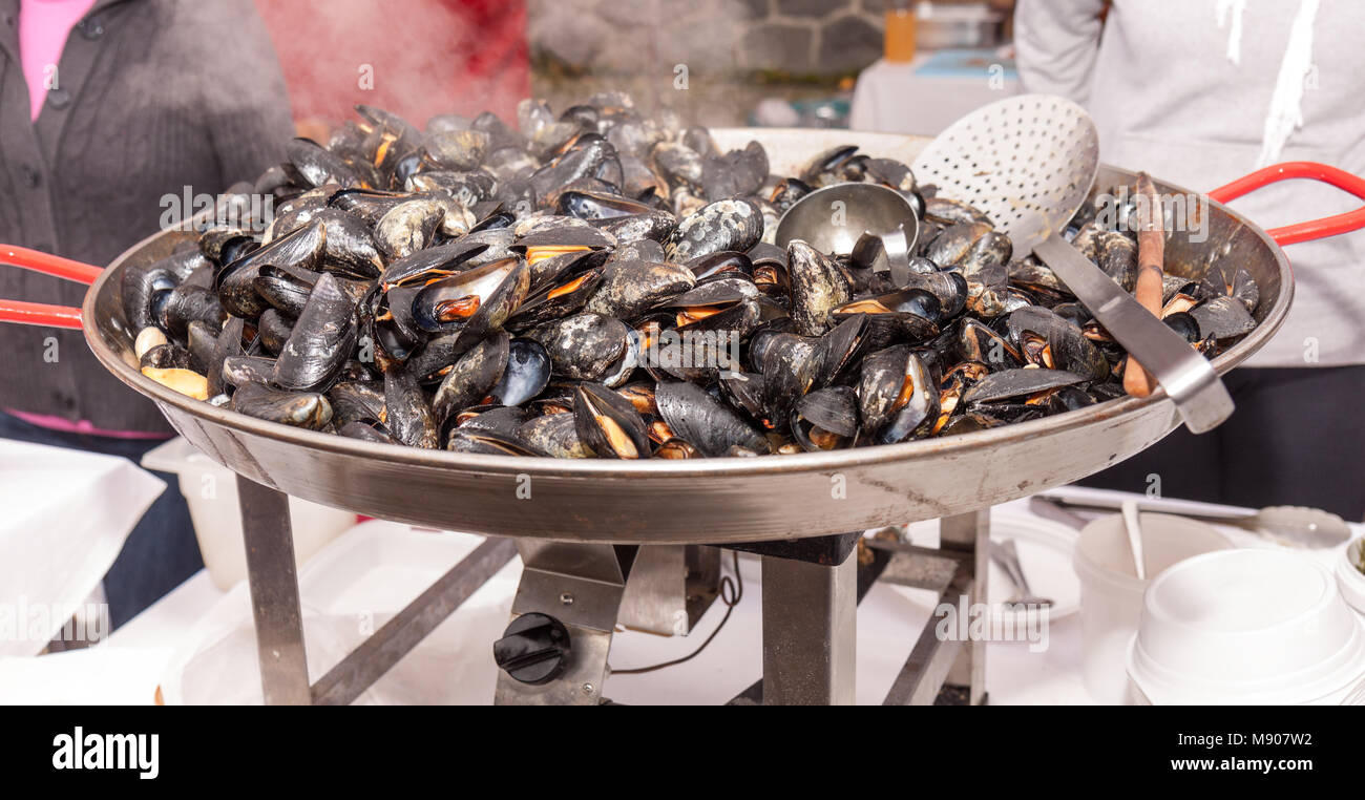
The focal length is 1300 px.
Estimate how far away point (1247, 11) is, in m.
1.019
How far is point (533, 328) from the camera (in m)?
0.609
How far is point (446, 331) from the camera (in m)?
0.592
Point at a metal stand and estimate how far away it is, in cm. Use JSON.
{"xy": [599, 608], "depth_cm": 67.0}
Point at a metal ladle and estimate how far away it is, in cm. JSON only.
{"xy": [1038, 205], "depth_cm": 77.4}
